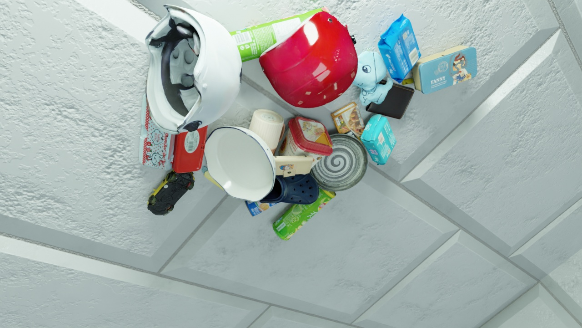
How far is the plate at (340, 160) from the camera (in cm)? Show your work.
Edge pixels: (356, 138), (326, 190)
True span across the line of sight ≈ 17.3 cm
Span in pixels = sqrt((356 - 326)^2 + (190 - 138)^2) = 60 px
Focal length ≈ 420 px
Distance = focal length * true span / span in pixels = 420 * 17.3 / 60 = 121.1 cm
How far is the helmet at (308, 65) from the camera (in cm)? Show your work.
Edge pixels: (277, 93), (351, 36)
True span across the line of sight ≈ 20.5 cm
Span in pixels = sqrt((351 - 277)^2 + (93 - 36)^2) = 93 px
Distance = focal length * true span / span in pixels = 420 * 20.5 / 93 = 92.6 cm
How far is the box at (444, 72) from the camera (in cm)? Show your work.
Edge pixels: (413, 80), (476, 58)
True span across the line of sight ≈ 18.0 cm
Span in pixels = sqrt((476 - 413)^2 + (80 - 58)^2) = 67 px
Distance = focal length * true span / span in pixels = 420 * 18.0 / 67 = 112.8 cm
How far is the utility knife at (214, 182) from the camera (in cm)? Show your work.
Edge pixels: (203, 166), (226, 193)
True span across the line of sight ≈ 9.8 cm
Span in pixels = sqrt((226 - 203)^2 + (193 - 166)^2) = 35 px
Distance = focal length * true span / span in pixels = 420 * 9.8 / 35 = 117.6 cm
